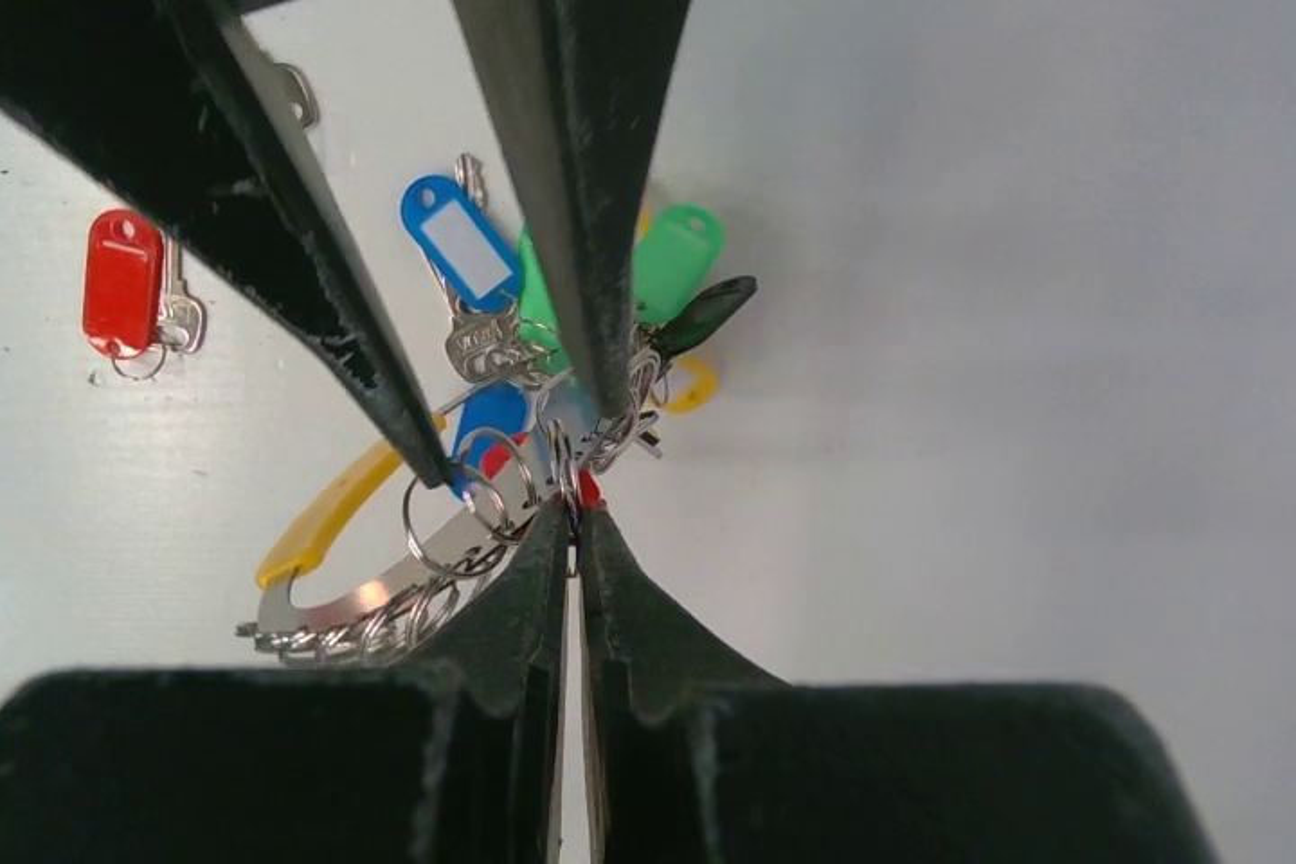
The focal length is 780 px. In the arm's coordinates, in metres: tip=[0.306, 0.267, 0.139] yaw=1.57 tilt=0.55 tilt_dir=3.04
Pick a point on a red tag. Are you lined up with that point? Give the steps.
Red tag: pixel (123, 274)
Spot straight below the gripper: (552, 355)
Error right in the image ≈ -0.138 m
Error up in the image ≈ 0.032 m
Image right, in the arm's axes = (cos(yaw), sin(yaw)) = (cos(1.57), sin(1.57)) = (0.001, 1.000)
Image up, in the arm's axes = (-sin(yaw), cos(yaw)) = (-1.000, 0.001)
Move = error right · image right + error up · image up = -0.138 · (0.001, 1.000) + 0.032 · (-1.000, 0.001) = (-0.032, -0.138) m
Goal = tip + move = (0.306, 0.267) + (-0.032, -0.138) = (0.274, 0.129) m
Length of the move = √((-0.032)² + (-0.138)²) = 0.142 m
Lined up (within 0.02 m)? 0.142 ≥ 0.02, so no
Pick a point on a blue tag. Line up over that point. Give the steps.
Blue tag: pixel (467, 251)
Spot straight below the gripper: (552, 355)
Error right in the image ≈ -0.027 m
Error up in the image ≈ 0.037 m
Image right, in the arm's axes = (cos(yaw), sin(yaw)) = (cos(1.57), sin(1.57)) = (0.001, 1.000)
Image up, in the arm's axes = (-sin(yaw), cos(yaw)) = (-1.000, 0.001)
Move = error right · image right + error up · image up = -0.027 · (0.001, 1.000) + 0.037 · (-1.000, 0.001) = (-0.037, -0.027) m
Goal = tip + move = (0.306, 0.267) + (-0.037, -0.027) = (0.269, 0.240) m
Length of the move = √((-0.037)² + (-0.027)²) = 0.046 m
Lined up before moving (within 0.02 m)? 0.046 ≥ 0.02, so no
